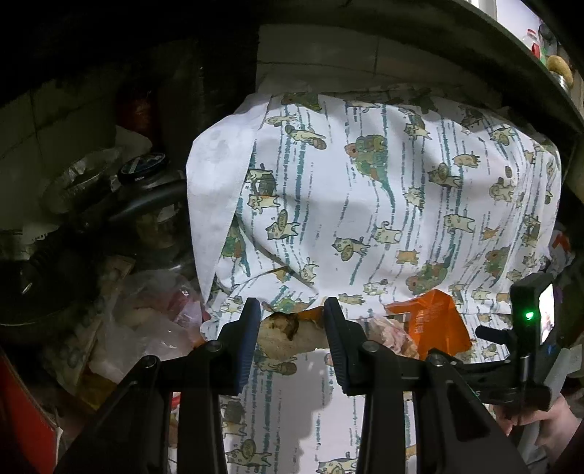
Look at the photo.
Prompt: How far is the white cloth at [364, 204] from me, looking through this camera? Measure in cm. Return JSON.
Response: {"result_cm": 27.4}

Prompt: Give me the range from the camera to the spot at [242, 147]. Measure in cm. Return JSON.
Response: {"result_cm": 24.3}

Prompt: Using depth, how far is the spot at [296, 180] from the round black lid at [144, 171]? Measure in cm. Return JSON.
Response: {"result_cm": 19.2}

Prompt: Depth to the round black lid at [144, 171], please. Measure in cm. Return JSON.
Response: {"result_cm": 22.4}

